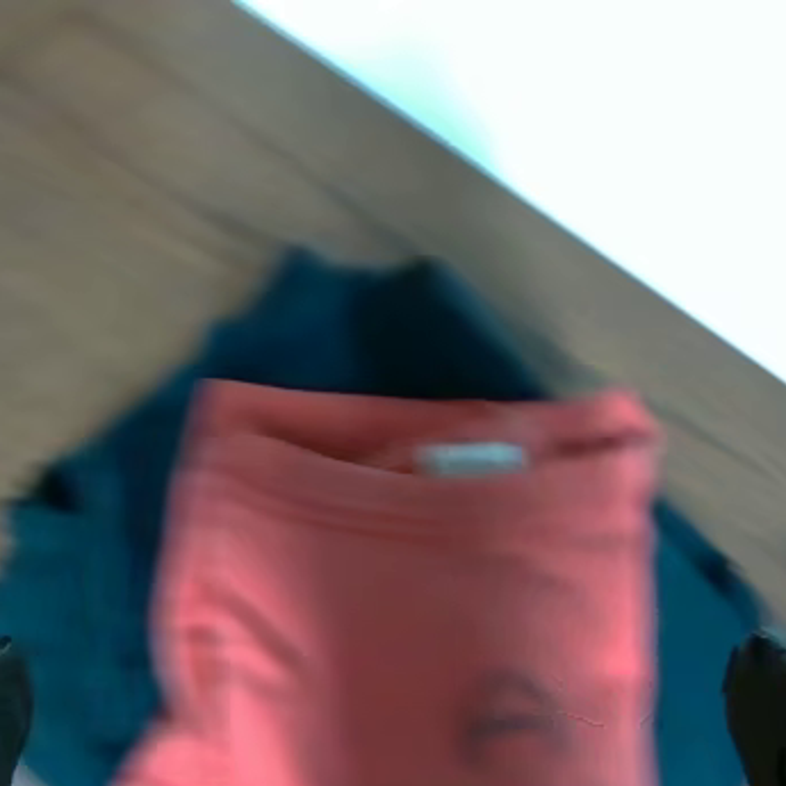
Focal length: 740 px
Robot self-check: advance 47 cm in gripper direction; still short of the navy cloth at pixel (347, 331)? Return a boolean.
False

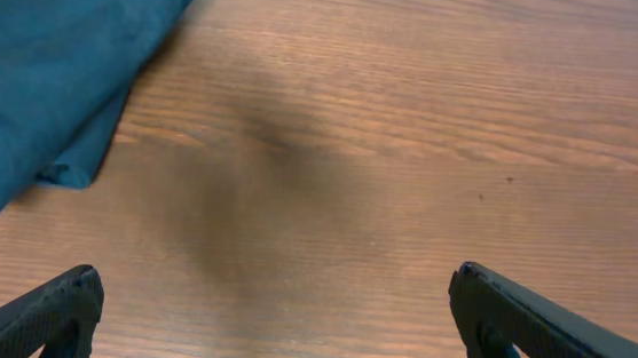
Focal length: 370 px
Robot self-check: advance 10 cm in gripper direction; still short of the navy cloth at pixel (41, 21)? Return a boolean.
True

